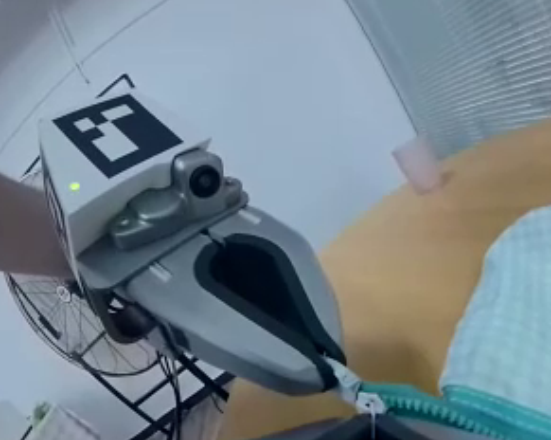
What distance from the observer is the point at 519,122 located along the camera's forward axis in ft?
2.45

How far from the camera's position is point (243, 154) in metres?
1.73

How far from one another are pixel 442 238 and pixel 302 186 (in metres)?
1.43

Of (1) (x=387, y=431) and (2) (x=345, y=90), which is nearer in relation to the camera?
(1) (x=387, y=431)

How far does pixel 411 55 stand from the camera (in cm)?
114.8

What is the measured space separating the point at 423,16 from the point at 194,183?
1.24 meters

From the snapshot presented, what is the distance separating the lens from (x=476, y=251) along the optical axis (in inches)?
10.12

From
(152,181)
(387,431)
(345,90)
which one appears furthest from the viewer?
(345,90)

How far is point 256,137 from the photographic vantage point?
1710 millimetres

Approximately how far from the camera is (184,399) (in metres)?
1.99

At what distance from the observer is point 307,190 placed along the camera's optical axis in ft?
5.71

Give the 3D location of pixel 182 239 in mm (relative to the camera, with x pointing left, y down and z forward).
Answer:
(50, 10, 161)

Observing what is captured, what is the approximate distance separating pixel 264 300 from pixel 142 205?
0.279 feet

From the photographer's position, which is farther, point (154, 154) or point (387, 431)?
point (154, 154)

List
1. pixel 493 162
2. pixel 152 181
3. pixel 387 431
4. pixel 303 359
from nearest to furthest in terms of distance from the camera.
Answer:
pixel 387 431 < pixel 303 359 < pixel 152 181 < pixel 493 162

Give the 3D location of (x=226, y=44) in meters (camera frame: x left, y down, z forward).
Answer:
(0.325, -0.992, 1.642)

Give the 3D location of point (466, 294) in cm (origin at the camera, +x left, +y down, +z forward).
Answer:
(-17.0, 6.4, 21.2)

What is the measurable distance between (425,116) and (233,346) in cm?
152.7

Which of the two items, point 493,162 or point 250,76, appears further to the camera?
point 250,76

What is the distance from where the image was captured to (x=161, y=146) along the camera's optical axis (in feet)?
0.56

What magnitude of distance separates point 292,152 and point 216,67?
0.65 metres

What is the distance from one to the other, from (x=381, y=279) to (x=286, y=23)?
1.75 metres

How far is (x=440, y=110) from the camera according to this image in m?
1.17
